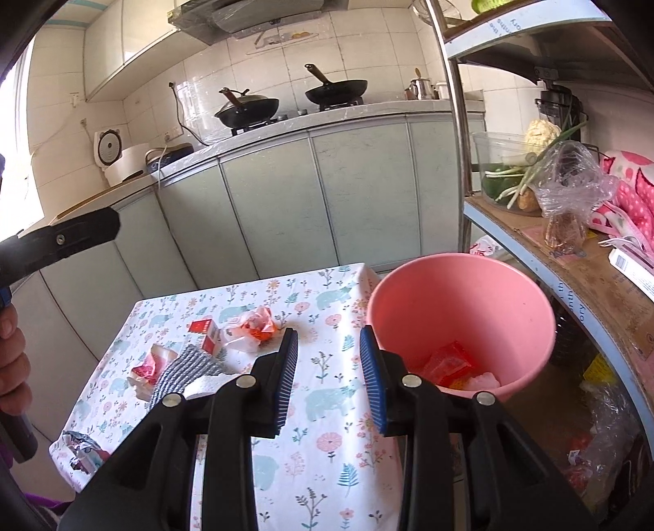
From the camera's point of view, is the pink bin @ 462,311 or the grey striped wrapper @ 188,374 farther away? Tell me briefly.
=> The more distant is the pink bin.
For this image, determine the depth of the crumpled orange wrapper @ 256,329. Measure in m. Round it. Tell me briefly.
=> Approximately 0.31 m.
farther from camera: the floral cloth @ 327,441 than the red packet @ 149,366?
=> no
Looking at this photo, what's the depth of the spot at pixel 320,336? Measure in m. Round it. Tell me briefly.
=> Its depth is about 0.31 m.
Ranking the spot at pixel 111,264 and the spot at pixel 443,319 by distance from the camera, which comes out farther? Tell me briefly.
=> The spot at pixel 111,264 sits farther back.
